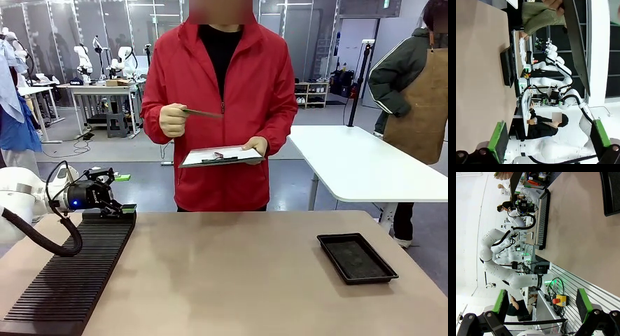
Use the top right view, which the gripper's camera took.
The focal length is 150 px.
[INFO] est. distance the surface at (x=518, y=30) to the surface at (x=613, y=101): 472 centimetres
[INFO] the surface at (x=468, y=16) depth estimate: 34 centimetres
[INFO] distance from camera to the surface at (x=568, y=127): 427 centimetres
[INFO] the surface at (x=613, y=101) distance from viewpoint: 519 centimetres
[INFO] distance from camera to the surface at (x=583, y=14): 428 centimetres
